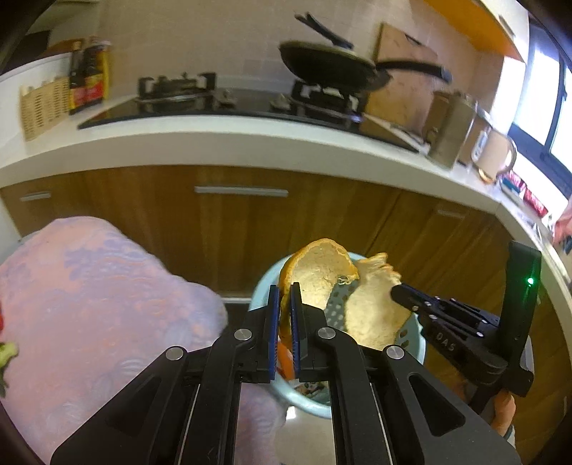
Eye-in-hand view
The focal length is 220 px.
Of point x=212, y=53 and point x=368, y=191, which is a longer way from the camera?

The farther one is point x=212, y=53.

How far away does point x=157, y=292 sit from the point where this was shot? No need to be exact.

Maybe 8 inches.

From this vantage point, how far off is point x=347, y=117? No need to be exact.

It's roughly 18 inches from the lens.

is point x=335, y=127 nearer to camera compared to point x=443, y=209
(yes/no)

yes

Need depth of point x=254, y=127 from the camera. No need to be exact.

It's about 11 inches away.

